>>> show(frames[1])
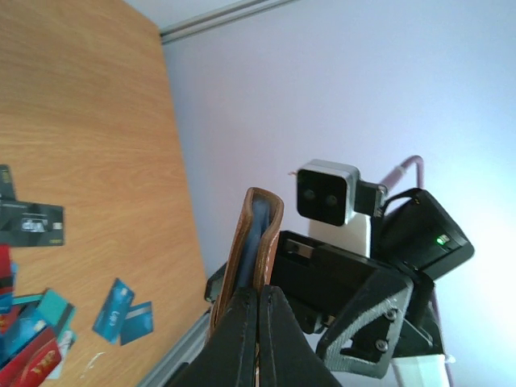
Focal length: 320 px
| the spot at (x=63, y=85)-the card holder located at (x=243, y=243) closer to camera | The card holder located at (x=243, y=243) |
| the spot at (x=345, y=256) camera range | 224 mm |
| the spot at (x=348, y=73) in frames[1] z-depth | 699 mm |
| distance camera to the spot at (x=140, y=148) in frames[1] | 618 mm |
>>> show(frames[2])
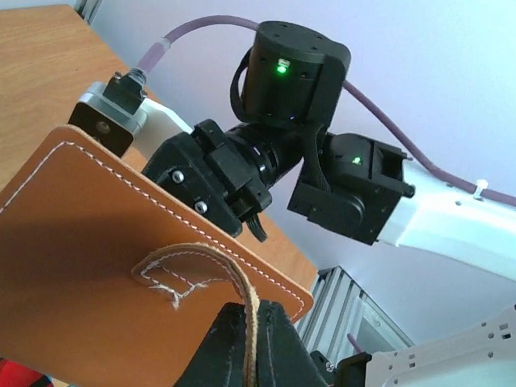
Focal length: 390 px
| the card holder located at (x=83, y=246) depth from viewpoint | 116 mm |
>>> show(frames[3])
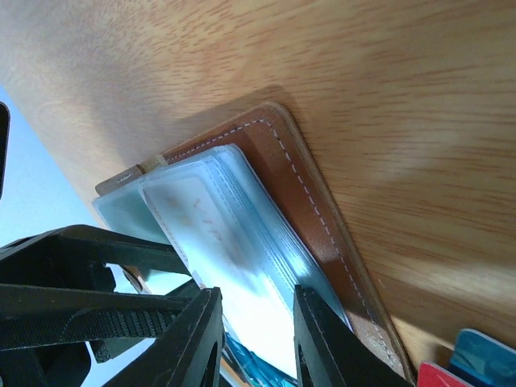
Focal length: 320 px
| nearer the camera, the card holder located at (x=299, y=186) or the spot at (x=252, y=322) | The card holder located at (x=299, y=186) |
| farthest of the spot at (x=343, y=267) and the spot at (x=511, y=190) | The spot at (x=343, y=267) |
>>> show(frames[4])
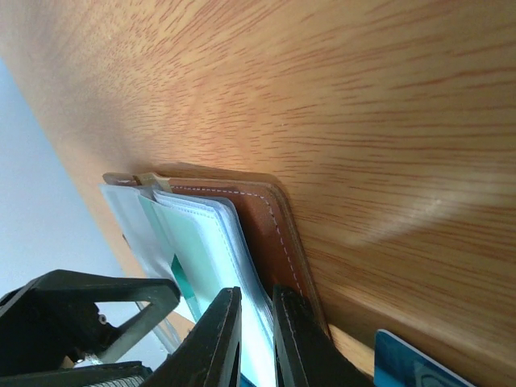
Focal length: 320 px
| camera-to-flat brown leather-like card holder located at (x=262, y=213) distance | 81 mm |
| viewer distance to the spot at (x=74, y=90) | 194 mm |
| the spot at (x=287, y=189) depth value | 73 mm |
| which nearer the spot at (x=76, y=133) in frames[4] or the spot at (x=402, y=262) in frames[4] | The spot at (x=402, y=262) in frames[4] |
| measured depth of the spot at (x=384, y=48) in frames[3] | 46 mm |
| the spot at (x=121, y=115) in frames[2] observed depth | 245 mm |
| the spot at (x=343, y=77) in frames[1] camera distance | 703 mm |
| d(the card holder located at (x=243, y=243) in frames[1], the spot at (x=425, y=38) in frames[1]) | 740 mm |
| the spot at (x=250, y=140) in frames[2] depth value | 280 mm |
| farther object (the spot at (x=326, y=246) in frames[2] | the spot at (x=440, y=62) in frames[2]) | The spot at (x=326, y=246) in frames[2] |
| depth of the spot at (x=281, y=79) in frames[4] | 58 mm |
